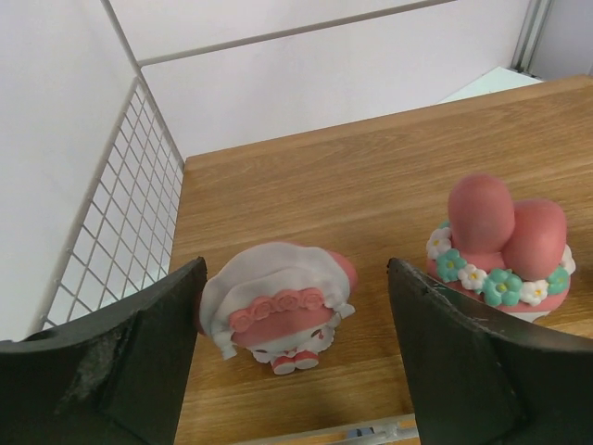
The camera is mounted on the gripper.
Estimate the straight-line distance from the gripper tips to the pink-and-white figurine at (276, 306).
about 4.0cm
